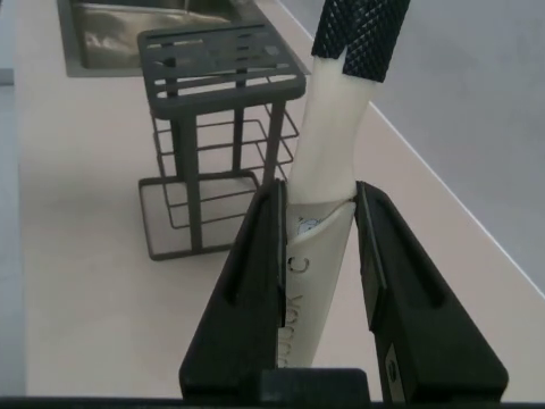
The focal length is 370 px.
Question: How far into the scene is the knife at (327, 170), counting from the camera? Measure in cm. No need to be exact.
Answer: Measured from the camera, the knife at (327, 170) is 10 centimeters away.

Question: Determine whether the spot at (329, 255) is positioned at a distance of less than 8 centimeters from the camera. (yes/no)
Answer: No

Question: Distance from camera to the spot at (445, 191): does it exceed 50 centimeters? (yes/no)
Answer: Yes

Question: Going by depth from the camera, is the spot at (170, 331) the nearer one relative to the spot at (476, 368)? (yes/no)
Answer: No

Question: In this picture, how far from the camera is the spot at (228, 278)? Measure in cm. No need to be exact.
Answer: The estimated depth of the spot at (228, 278) from the camera is 8 centimeters.

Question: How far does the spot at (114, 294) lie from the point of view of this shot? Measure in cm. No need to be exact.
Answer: From the lens, the spot at (114, 294) is about 40 centimeters away.

